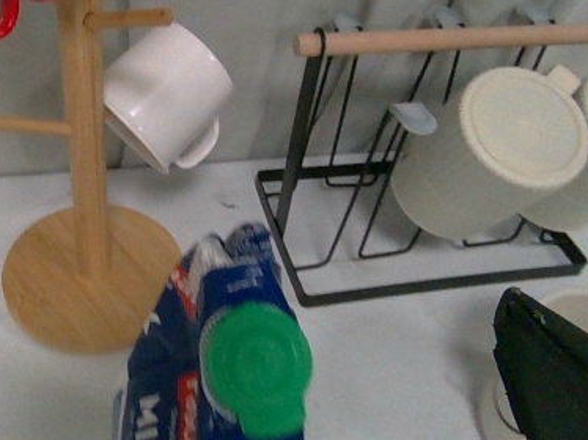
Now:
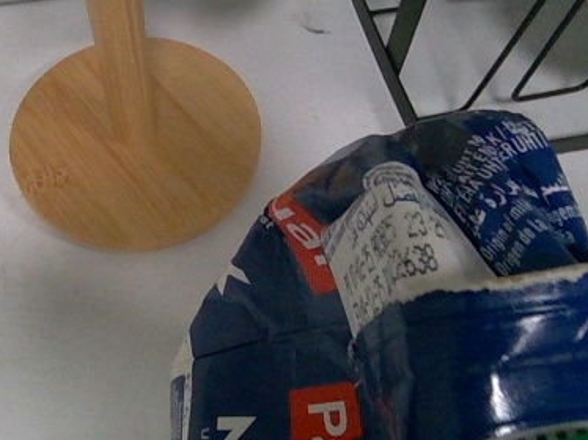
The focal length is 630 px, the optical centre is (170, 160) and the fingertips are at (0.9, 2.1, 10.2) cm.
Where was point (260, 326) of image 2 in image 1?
[165, 349]
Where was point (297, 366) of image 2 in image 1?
[182, 362]
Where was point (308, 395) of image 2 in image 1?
[187, 376]
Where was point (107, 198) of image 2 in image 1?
[71, 314]
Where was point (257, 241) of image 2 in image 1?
[164, 299]
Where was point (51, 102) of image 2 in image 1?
[34, 246]
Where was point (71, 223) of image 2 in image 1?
[44, 332]
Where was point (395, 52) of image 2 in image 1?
[280, 222]
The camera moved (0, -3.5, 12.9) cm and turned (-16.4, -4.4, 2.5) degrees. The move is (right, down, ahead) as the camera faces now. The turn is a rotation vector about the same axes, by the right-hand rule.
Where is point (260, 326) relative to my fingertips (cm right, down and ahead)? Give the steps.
In image 1: (165, 349)
Lens distortion: small
Corrected for the turn = (165, 349) rotated by (16.4, 4.4, -2.5) degrees = (217, 163)
Parallax in y = 163 - 326 = -163 px
Pixels from centre = 163 - 160 = 3 px
Depth = (focal length * move down - pixels from centre * move ahead) / parallax = (630 * (-3.5) - 3 * 12.9) / (-163) = (-2205 - 38.7) / (-163) = -2243.7 / (-163) = 13.8 cm
Right of the camera = (x - centre x) * depth / focal length = (260 - 170) * 13.8 / 630 = 2.0 cm
Down from the camera = (y - centre y) * depth / focal length = (326 - 160) * 13.8 / 630 = 3.6 cm
From the fingertips = (right, down, depth) - fingertips = (2.0, 3.6, 13.8) - (0.9, 2.1, 10.2) = (1.1, 1.5, 3.6) cm
Is that point where the fingertips would close? no
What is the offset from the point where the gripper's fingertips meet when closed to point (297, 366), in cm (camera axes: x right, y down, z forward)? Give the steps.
In image 1: (182, 362)
Lens distortion: small
Corrected for the turn = (182, 362) rotated by (16.4, 4.4, -2.5) degrees = (234, 174)
Parallax in y = 174 - 366 = -192 px
Pixels from centre = 174 - 160 = 14 px
Depth = (focal length * move down - pixels from centre * move ahead) / parallax = (630 * (-3.5) - 14 * 12.9) / (-192) = (-2205 - 180.6) / (-192) = -2385.6 / (-192) = 12.4 cm
Right of the camera = (x - centre x) * depth / focal length = (297 - 170) * 12.4 / 630 = 2.5 cm
Down from the camera = (y - centre y) * depth / focal length = (366 - 160) * 12.4 / 630 = 4.1 cm
From the fingertips = (right, down, depth) - fingertips = (2.5, 4.1, 12.4) - (0.9, 2.1, 10.2) = (1.6, 2.0, 2.2) cm
Is that point where the fingertips would close? no
